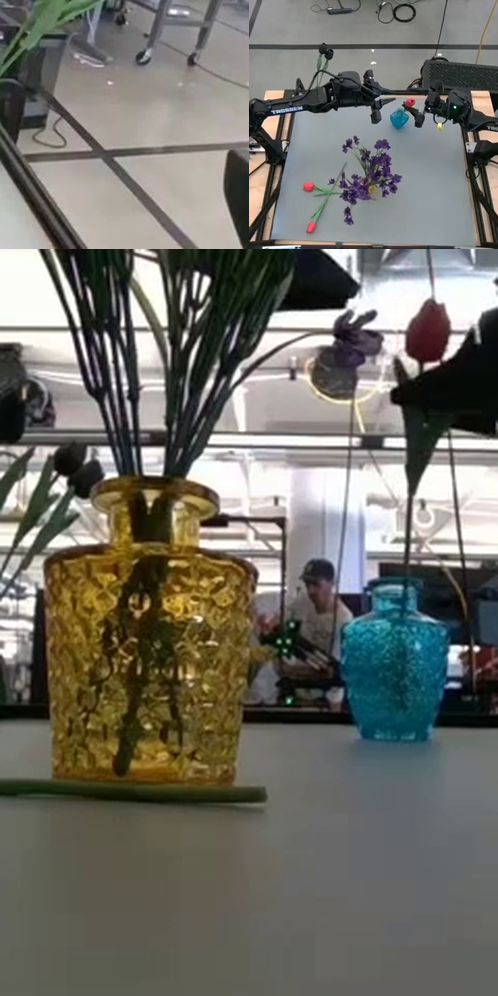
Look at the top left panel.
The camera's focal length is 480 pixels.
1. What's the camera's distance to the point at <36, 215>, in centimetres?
52.7 centimetres
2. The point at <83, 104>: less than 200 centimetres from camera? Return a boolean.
false
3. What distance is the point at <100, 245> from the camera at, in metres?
1.846 metres
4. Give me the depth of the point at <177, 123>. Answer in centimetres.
312.2 centimetres
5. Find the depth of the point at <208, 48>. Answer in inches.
195.4 inches
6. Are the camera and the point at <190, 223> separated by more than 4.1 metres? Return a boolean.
false
